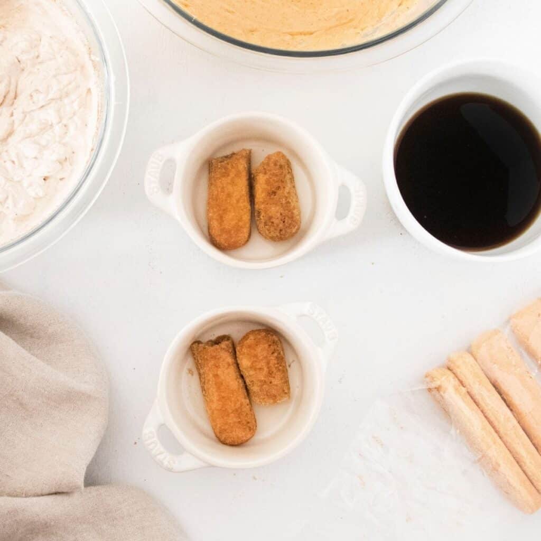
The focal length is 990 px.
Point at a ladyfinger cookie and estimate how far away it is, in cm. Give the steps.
Position in the image: (224, 391)
Endpoints: (209, 340), (240, 444)
Apparent span = √((240 − 209)² + (444 − 340)²) = 109 px
Actual span ≈ 6.8 cm
Distance from the camera = focal length × actual span / apparent span = 990 × 6.8 / 109 = 61.8 cm
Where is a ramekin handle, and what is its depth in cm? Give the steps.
Position in the image: (156, 174)
Endpoints: (156, 206), (167, 145)
Apparent span = √((167 − 156)² + (206 − 145)²) = 62 px
Actual span ≈ 3.7 cm
Distance from the camera = focal length × actual span / apparent span = 990 × 3.7 / 62 = 59.1 cm
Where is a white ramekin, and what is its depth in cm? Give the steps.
Position in the image: (261, 143)
Endpoints: (148, 167), (365, 205)
Apparent span = √((365 − 148)² + (205 − 167)²) = 220 px
Actual span ≈ 13.5 cm
Distance from the camera = focal length × actual span / apparent span = 990 × 13.5 / 220 = 60.8 cm
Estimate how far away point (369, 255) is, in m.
0.636
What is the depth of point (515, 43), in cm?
63.5
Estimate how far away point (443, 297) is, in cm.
64.0
